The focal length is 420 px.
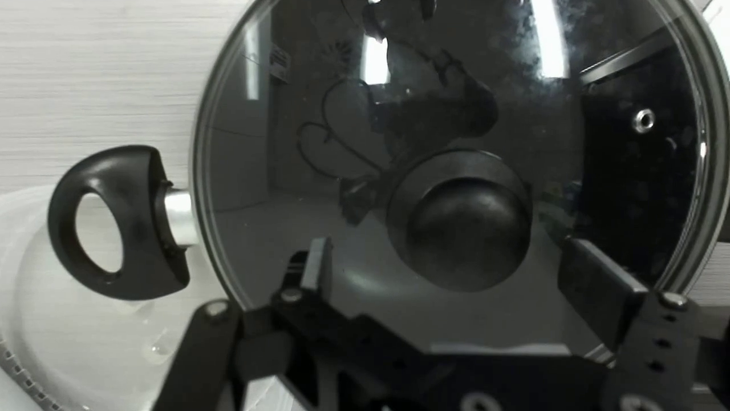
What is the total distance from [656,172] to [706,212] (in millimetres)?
30

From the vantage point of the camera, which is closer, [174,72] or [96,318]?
[174,72]

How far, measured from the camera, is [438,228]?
151mm

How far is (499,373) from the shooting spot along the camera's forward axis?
0.091 m

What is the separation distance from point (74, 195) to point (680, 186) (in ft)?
0.907

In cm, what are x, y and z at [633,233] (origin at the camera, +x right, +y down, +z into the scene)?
(11.5, 1.2, 18.1)

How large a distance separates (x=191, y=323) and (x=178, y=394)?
0.024 meters

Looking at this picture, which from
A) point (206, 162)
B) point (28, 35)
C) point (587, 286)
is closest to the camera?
point (587, 286)

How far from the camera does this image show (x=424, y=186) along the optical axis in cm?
15.5

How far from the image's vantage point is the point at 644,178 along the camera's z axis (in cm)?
17.4

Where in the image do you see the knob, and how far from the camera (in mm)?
(470, 233), 149 mm

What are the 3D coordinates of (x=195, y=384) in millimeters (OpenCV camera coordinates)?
(-35, 37, 86)

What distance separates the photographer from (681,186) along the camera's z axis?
0.173 m

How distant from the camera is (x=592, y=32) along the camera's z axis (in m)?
0.164

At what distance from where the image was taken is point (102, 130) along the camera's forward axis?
30.3 centimetres

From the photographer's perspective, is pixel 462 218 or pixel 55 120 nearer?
pixel 462 218

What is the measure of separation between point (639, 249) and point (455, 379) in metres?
0.146

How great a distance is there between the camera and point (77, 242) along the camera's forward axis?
8.59 inches
